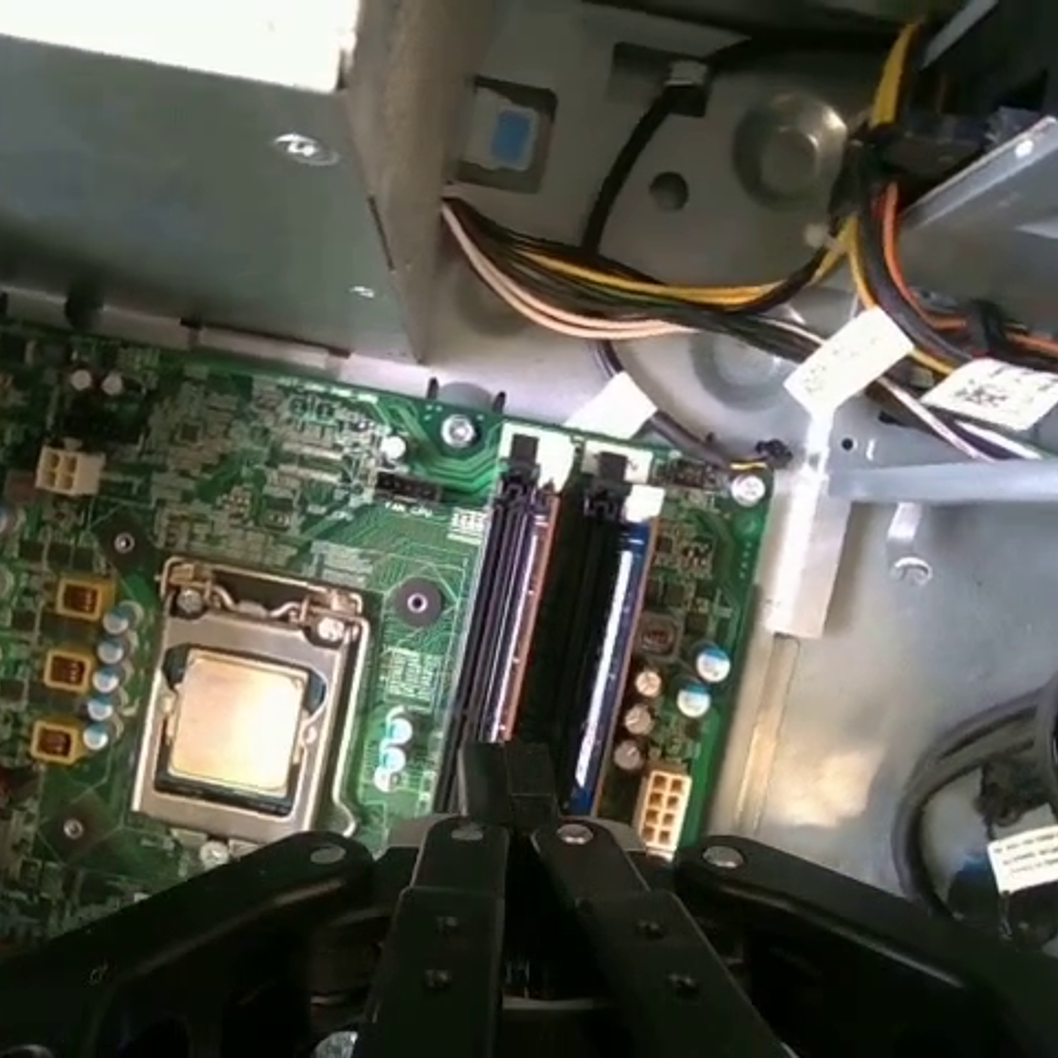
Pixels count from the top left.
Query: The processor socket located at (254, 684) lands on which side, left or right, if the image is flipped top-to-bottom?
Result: left
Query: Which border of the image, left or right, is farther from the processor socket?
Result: right
